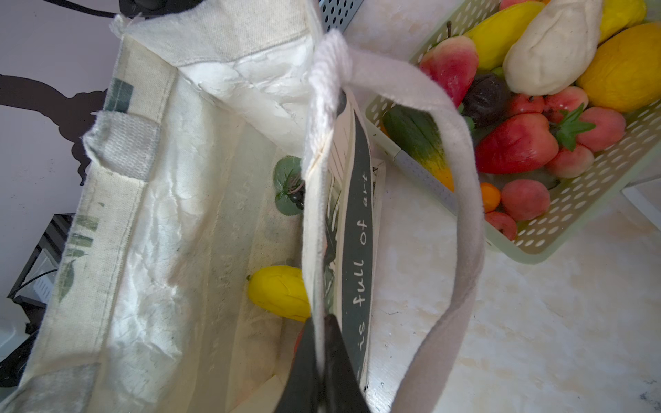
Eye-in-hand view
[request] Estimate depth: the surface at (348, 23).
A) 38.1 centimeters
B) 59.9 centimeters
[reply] A
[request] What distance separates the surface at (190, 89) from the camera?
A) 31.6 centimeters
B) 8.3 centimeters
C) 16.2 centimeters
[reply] C
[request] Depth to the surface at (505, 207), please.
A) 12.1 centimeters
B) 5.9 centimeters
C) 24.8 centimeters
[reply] C
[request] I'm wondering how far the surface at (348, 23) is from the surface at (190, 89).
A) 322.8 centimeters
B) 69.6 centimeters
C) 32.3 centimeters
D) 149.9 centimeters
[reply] C
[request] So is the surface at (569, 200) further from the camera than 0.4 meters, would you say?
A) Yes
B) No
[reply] B
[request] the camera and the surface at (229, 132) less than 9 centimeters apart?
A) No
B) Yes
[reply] A
